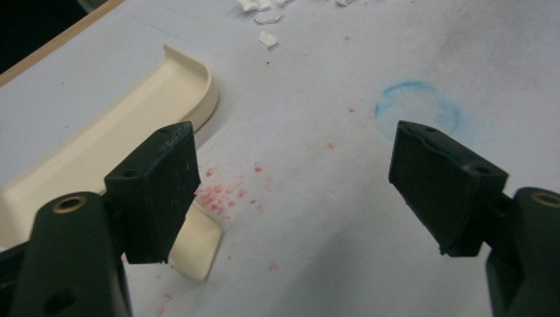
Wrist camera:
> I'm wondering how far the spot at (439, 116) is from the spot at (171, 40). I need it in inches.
10 inches
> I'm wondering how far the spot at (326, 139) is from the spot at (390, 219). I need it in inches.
2 inches
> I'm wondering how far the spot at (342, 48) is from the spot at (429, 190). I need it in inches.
6 inches
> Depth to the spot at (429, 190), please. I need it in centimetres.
9 centimetres
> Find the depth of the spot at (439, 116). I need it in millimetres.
163 millimetres
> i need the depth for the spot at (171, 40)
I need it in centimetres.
29 centimetres
